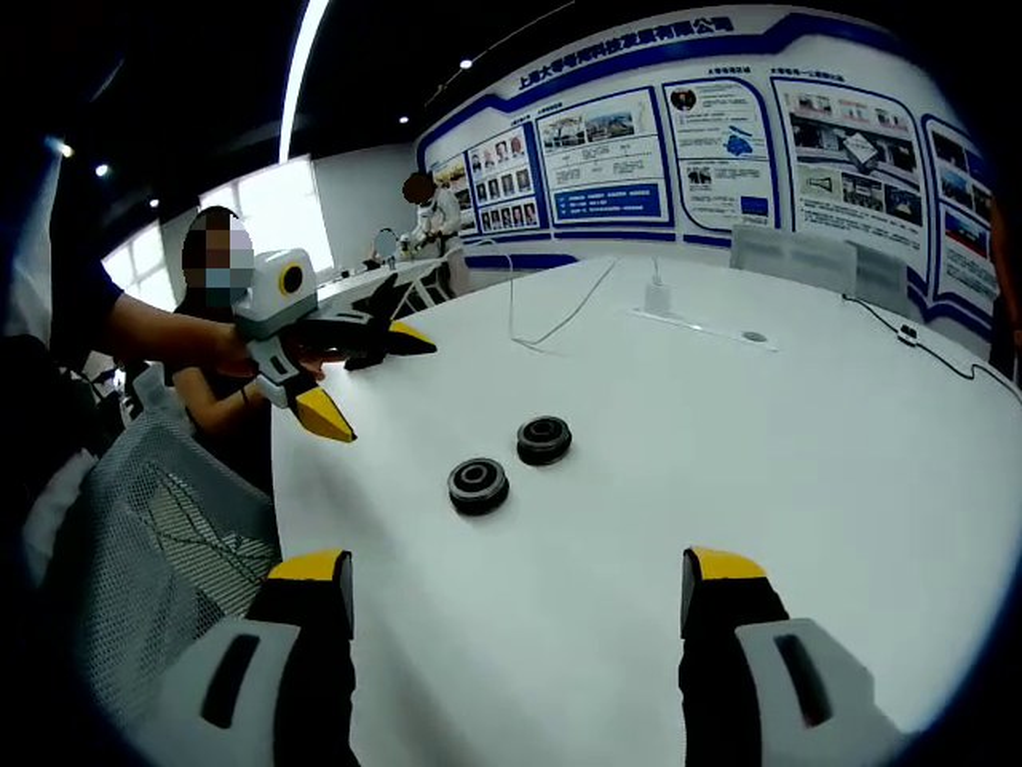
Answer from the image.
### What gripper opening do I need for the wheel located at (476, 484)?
Best guess: 0.041 m.

